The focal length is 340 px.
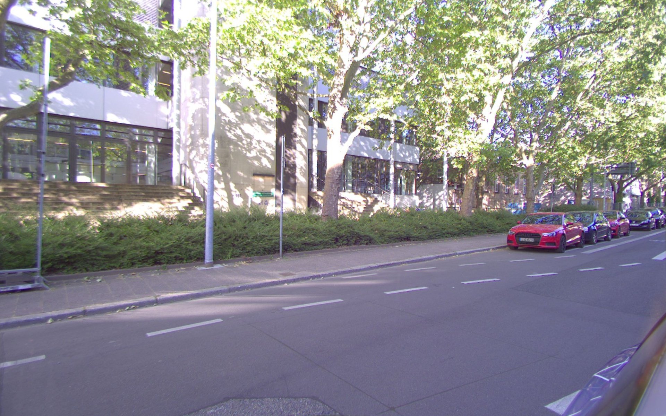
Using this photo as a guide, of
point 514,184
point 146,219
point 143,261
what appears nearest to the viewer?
point 143,261

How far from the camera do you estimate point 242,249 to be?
8969 millimetres

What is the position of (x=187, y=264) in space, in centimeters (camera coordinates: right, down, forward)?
(-321, 132, 785)

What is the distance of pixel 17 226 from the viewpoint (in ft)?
23.1

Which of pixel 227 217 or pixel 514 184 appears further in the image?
pixel 514 184

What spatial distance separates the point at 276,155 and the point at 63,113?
10313 millimetres

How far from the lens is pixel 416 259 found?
1005 cm

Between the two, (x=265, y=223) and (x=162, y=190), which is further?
(x=162, y=190)

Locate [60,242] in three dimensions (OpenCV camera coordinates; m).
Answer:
(-5.19, 0.71, 6.68)

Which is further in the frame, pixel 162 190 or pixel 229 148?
pixel 229 148

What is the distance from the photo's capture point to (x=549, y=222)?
41.1ft

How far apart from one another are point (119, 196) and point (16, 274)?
29.5 ft

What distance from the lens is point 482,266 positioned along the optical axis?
8.94 meters

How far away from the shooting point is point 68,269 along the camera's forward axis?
659 centimetres

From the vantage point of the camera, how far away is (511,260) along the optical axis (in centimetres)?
996

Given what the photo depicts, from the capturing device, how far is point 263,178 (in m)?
18.1

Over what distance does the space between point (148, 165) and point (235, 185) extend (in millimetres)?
6499

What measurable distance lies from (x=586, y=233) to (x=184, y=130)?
18535 mm

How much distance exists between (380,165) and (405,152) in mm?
4447

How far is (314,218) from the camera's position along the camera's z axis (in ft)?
38.7

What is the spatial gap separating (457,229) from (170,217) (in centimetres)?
1153

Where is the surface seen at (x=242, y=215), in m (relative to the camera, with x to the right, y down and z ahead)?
(-2.57, 0.33, 10.34)

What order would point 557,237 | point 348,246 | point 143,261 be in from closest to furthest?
point 143,261
point 348,246
point 557,237
